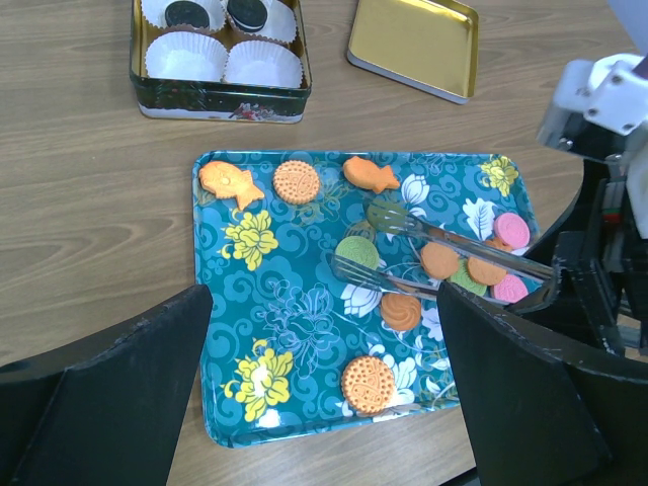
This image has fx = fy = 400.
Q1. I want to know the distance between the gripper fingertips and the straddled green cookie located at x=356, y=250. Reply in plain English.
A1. The straddled green cookie located at x=356, y=250 is 9.6 inches away.

